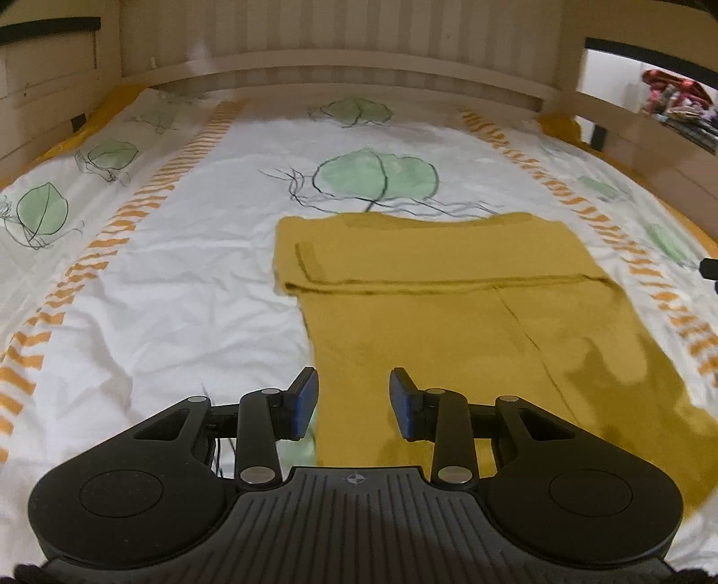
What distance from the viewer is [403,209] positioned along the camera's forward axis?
500 mm

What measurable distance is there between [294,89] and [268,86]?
0.350 feet

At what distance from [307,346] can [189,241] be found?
0.254 m

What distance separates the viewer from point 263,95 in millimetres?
1080

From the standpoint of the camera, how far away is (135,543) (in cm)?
3.5

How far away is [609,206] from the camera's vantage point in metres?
0.622

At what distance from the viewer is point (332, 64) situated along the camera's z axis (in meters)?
1.057

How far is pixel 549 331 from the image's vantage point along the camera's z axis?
0.304 metres

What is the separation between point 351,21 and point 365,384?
1.352m

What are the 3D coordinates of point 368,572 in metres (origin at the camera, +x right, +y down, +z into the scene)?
(0.002, 0.041, 0.038)

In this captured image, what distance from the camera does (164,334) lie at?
0.929ft

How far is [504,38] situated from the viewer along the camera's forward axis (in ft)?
3.318

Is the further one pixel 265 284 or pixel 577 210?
pixel 577 210

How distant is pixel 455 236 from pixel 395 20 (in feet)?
3.790

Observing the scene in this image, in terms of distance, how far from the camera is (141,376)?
0.242 metres

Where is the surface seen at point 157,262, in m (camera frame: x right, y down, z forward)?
(-0.254, -0.049, 0.374)

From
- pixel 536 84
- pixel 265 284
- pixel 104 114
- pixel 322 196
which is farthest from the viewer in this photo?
pixel 536 84

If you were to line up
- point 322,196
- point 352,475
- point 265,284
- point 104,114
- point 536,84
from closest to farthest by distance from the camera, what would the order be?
point 352,475 → point 265,284 → point 322,196 → point 104,114 → point 536,84

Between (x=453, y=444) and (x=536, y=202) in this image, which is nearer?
(x=453, y=444)

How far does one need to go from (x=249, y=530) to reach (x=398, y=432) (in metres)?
0.195

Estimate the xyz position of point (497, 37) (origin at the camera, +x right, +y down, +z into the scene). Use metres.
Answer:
(0.616, -1.137, 1.007)

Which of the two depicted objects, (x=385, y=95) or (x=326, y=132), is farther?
(x=385, y=95)

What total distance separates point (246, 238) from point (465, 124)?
0.945 m
